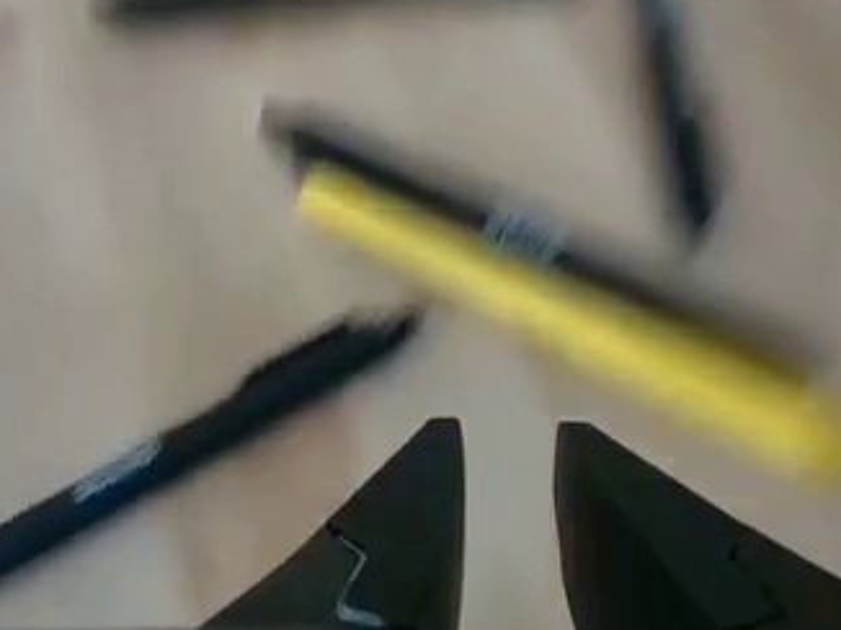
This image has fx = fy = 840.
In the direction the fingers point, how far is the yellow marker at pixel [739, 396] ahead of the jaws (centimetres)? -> Approx. 6.4 cm.
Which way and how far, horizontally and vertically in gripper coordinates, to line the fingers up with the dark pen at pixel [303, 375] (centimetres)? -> You'd move 3.9 cm to the left and 2.1 cm down.
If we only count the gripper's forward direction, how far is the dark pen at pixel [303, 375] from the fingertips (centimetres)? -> 7.3 cm more.
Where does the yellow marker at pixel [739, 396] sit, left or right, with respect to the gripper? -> Hmm, right.
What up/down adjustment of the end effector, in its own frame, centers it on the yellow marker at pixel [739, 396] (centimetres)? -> Move the gripper 2.2 cm down.
